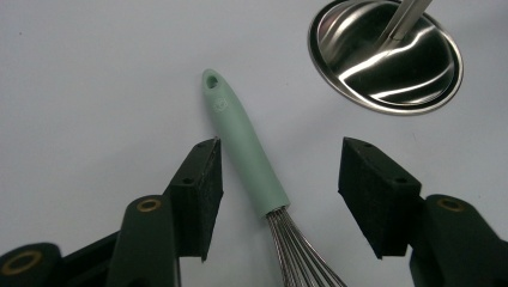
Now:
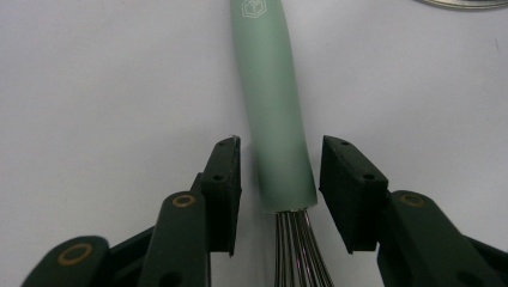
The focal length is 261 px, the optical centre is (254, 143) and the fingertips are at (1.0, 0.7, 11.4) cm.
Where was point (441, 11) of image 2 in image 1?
[372, 112]
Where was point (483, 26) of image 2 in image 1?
[402, 124]
